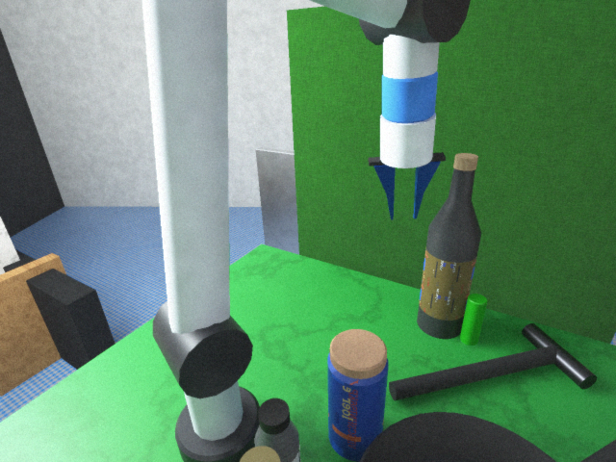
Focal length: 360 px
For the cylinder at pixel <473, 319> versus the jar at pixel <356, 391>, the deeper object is the cylinder.
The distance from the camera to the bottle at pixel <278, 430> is 34.1 centimeters.
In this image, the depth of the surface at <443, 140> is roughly 77.3 centimeters.
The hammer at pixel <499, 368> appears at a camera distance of 52.2 centimeters.
